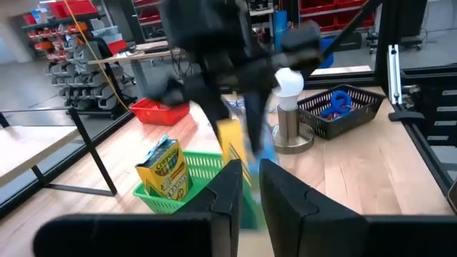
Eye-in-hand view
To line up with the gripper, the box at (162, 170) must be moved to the right in this image.
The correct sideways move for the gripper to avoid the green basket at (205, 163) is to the right.
